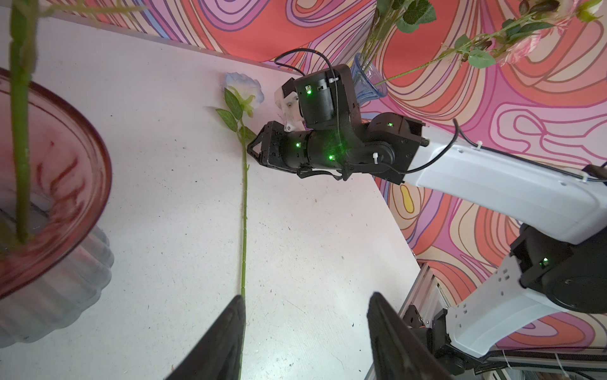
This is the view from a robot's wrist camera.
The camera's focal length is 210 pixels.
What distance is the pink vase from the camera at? About 13.1 cm from the camera.
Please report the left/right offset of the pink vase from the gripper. 15.3 cm left, more or less.
